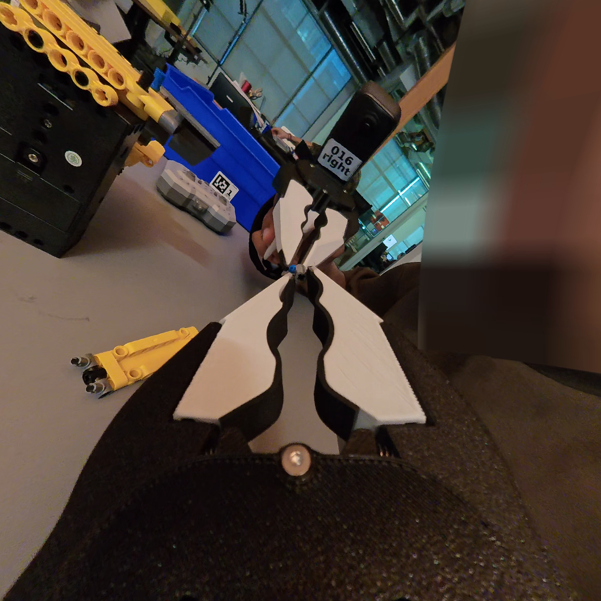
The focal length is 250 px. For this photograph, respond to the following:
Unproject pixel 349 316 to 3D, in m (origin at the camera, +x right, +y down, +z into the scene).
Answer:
(0.019, 0.006, 0.099)

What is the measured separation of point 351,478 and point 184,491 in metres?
0.032

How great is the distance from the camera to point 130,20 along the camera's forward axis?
273.3cm

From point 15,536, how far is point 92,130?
6.87 inches

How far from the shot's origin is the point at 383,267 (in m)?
4.446

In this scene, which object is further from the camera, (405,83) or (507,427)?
(405,83)

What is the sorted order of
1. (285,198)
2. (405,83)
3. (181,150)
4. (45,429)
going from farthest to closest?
1. (405,83)
2. (285,198)
3. (181,150)
4. (45,429)

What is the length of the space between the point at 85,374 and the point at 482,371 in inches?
12.54

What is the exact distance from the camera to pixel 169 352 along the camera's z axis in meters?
0.180

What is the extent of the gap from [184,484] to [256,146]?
63.8 cm

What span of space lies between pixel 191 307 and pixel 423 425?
0.214m

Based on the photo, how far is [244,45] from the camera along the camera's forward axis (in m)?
4.833

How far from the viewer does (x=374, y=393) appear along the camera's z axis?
0.070 meters

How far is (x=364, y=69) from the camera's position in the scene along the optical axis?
4590 mm

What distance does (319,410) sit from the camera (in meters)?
0.076

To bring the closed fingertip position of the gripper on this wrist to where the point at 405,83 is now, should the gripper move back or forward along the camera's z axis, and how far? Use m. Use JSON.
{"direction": "forward", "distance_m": 3.261}

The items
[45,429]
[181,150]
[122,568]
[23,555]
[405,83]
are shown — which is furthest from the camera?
[405,83]

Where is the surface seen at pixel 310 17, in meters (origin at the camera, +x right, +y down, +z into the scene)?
(0.180, -5.340, 4.761)

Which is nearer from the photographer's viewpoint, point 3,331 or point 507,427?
point 3,331

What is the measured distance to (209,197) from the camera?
334 millimetres

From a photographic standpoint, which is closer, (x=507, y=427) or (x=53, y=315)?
(x=53, y=315)

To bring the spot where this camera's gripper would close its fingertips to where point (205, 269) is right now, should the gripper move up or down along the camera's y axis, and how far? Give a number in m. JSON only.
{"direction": "up", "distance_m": 0.021}

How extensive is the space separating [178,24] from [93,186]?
4662 mm

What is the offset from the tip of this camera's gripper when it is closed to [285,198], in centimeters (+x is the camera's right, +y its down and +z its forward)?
(-1.2, -6.6, 4.8)

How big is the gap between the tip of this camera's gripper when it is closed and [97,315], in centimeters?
13.4

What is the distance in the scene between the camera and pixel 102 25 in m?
2.009

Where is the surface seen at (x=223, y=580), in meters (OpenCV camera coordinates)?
(-0.012, 0.042, 0.038)
